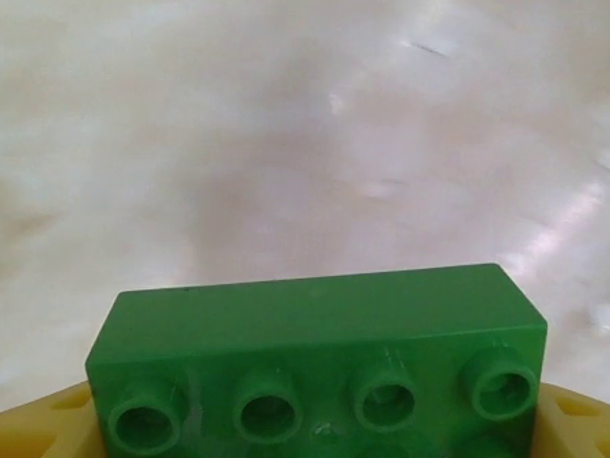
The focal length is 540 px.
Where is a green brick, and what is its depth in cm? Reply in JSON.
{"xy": [268, 401], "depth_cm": 7.5}
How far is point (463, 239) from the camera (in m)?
0.185
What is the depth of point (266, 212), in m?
0.179
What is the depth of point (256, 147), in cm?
17.5
